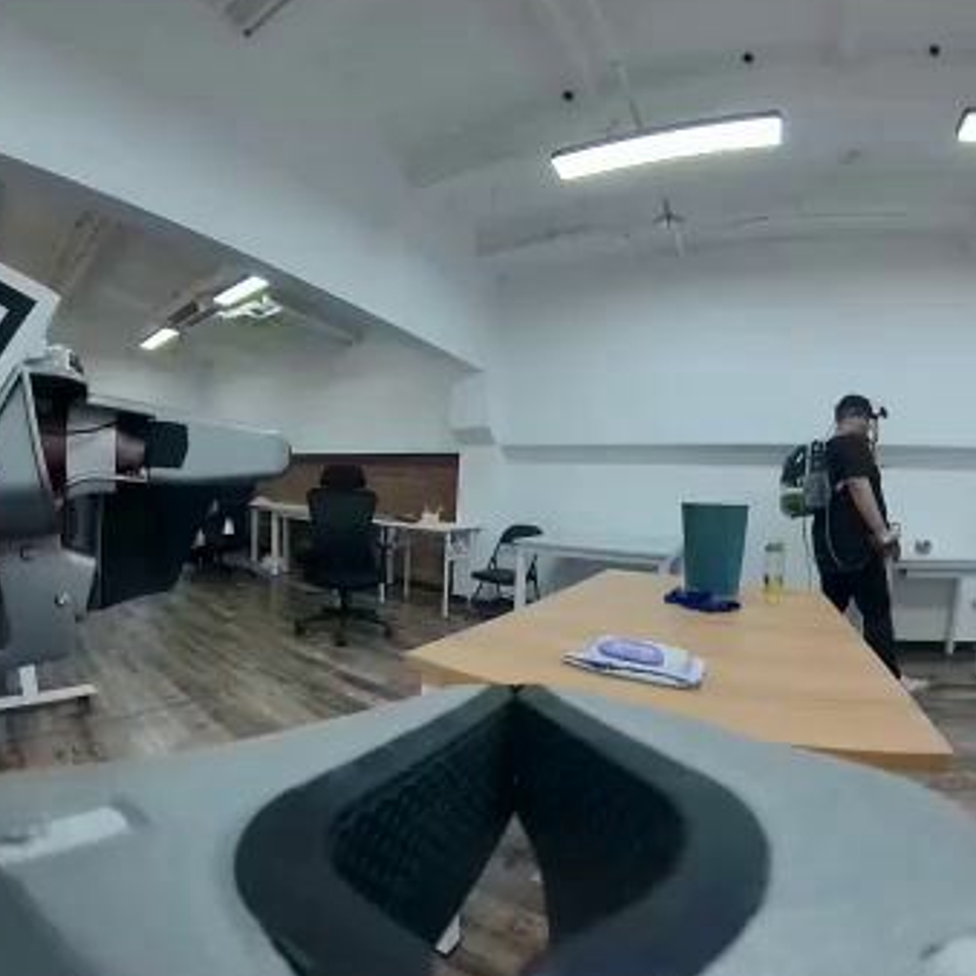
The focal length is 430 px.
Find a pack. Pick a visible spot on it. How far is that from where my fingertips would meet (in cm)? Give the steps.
Where the fingertips would meet: pixel (497, 673), depth ≈ 10.7 cm
Pack: pixel (633, 659), depth ≈ 65.4 cm
Forward = object depth − fingertip depth = 65.4 − 10.7 = 54.7 cm
Right of the fingertips ≈ 18.2 cm
Down from the fingertips ≈ 25.3 cm
Total distance = √(forward² + right² + down²) = √(54.7² + 18.2² + 25.3²) = 63.0 cm
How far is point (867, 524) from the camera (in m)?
1.81
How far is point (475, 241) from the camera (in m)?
3.46
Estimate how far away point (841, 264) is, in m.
2.68
